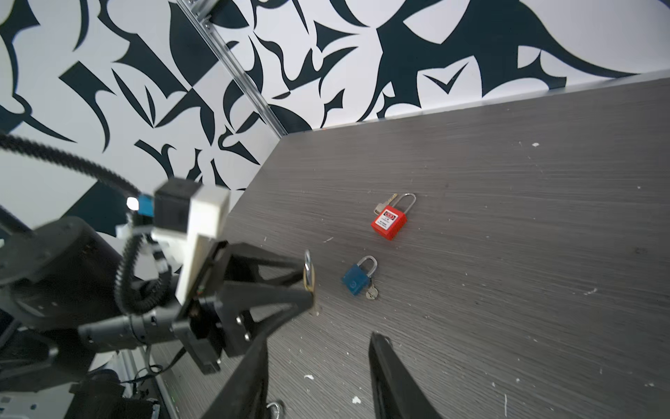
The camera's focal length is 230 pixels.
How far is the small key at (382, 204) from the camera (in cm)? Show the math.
True size ≈ 5.0 cm
Opposite edges: (375, 212), (394, 193)
Size in pixels = sqrt((394 - 375)^2 + (212 - 193)^2) = 27 px
Distance from the camera = focal length * true size / size in pixels = 230 * 5.0 / 27 = 42.6 cm
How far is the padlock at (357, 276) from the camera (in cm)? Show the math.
True size ≈ 6.2 cm
Opposite edges: (346, 286), (376, 261)
Size in pixels = sqrt((376 - 346)^2 + (286 - 261)^2) = 39 px
Distance from the camera = focal length * true size / size in pixels = 230 * 6.2 / 39 = 36.6 cm
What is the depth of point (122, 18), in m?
0.58
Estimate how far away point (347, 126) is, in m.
0.67
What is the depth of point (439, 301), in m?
0.30
